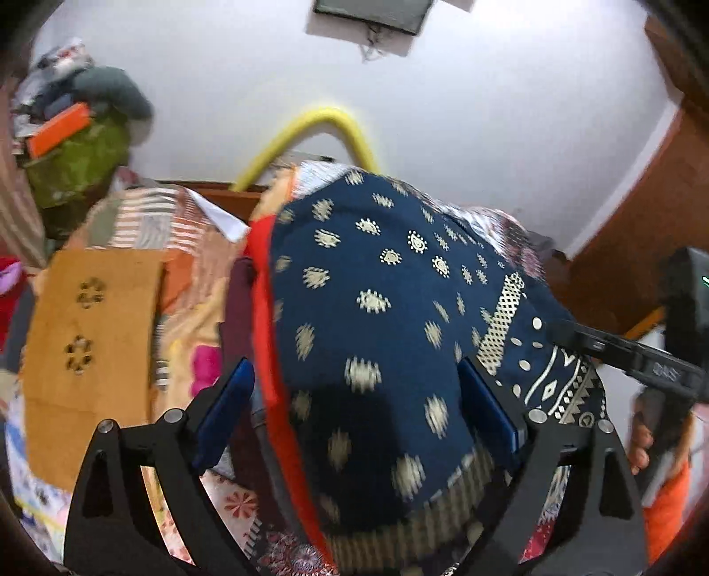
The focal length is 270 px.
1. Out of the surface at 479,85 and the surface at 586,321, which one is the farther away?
The surface at 586,321.
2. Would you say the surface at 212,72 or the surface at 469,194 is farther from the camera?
The surface at 469,194.
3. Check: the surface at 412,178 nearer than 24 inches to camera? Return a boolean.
False
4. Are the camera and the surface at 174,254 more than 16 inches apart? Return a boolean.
True
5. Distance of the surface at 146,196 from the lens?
23.3 inches.
